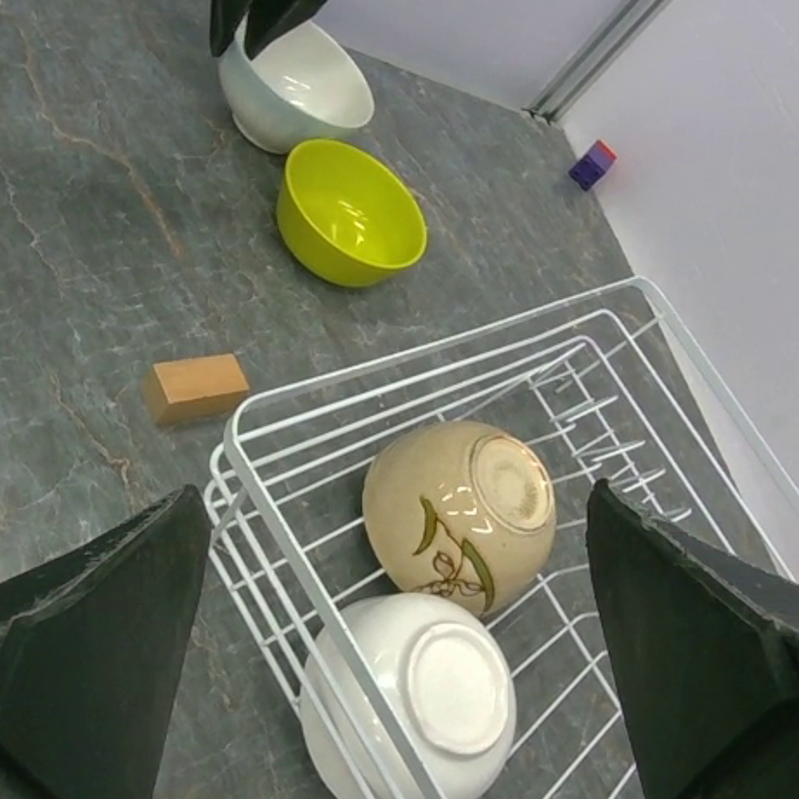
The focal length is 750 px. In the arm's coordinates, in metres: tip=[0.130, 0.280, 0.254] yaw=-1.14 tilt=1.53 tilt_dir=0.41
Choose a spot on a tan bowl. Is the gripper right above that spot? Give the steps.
Tan bowl: at (454, 494)
Where the gripper would land: (80, 744)
Gap right in the picture ≈ 0.137 m
Gap up in the picture ≈ 0.124 m
Picture right, in the arm's axes = (cos(yaw), sin(yaw)) = (cos(-1.14), sin(-1.14)) = (0.418, -0.909)
Picture up, in the arm's axes = (-sin(yaw), cos(yaw)) = (0.909, 0.418)
Move = gap right × picture right + gap up × picture up = 0.137 × (0.418, -0.909) + 0.124 × (0.909, 0.418) = (0.170, -0.073) m
Target = tip + move = (0.130, 0.280) + (0.170, -0.073) = (0.300, 0.207) m
Length of the move = √(0.170² + (-0.073)²) = 0.185 m
Lined up (within 0.02 m)? 0.185 ≥ 0.02, so no
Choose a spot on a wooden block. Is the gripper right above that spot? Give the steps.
Wooden block: at (194, 389)
Where the gripper would land: (80, 744)
Gap right in the picture ≈ 0.009 m
Gap up in the picture ≈ 0.175 m
Picture right, in the arm's axes = (cos(yaw), sin(yaw)) = (cos(-1.14), sin(-1.14)) = (0.418, -0.909)
Picture up, in the arm's axes = (-sin(yaw), cos(yaw)) = (0.909, 0.418)
Move = gap right × picture right + gap up × picture up = 0.009 × (0.418, -0.909) + 0.175 × (0.909, 0.418) = (0.163, 0.065) m
Target = tip + move = (0.130, 0.280) + (0.163, 0.065) = (0.293, 0.345) m
Length of the move = √(0.163² + 0.065²) = 0.175 m
Lined up (within 0.02 m)? 0.175 ≥ 0.02, so no
